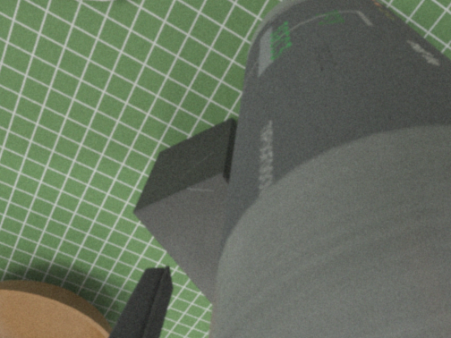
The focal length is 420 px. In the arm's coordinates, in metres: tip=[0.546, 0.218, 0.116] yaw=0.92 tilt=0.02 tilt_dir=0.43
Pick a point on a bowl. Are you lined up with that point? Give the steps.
Bowl: pixel (38, 331)
Where the gripper would land: (274, 172)
Error right in the picture ~ -0.148 m
Error up in the picture ~ -0.115 m
Picture right, in the arm's axes = (cos(yaw), sin(yaw)) = (cos(0.92), sin(0.92)) = (0.606, 0.796)
Picture up, in the arm's axes = (-sin(yaw), cos(yaw)) = (-0.796, 0.606)
Move = error right * picture right + error up * picture up = -0.148 * (0.606, 0.796) + (-0.115) * (-0.796, 0.606) = (0.002, -0.187) m
Target = tip + move = (0.546, 0.218) + (0.002, -0.187) = (0.548, 0.031) m
Length of the move = sqrt(0.002**2 + (-0.187)**2) = 0.187 m
Lined up (within 0.02 m)? 0.187 >= 0.02, so no
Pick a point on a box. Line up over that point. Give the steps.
Box: pixel (191, 201)
Where the gripper would land: (274, 172)
Error right in the picture ~ -0.031 m
Error up in the picture ~ 0.018 m, after correcting for the viewing angle (in raw pixels, the point is below the landing spot)
Picture right, in the arm's axes = (cos(yaw), sin(yaw)) = (cos(0.92), sin(0.92)) = (0.606, 0.796)
Picture up, in the arm's axes = (-sin(yaw), cos(yaw)) = (-0.796, 0.606)
Move = error right * picture right + error up * picture up = -0.031 * (0.606, 0.796) + 0.018 * (-0.796, 0.606) = (-0.033, -0.014) m
Target = tip + move = (0.546, 0.218) + (-0.033, -0.014) = (0.513, 0.204) m
Length of the move = sqrt((-0.033)**2 + (-0.014)**2) = 0.036 m
Lined up before moving (within 0.02 m)? 0.036 >= 0.02, so no
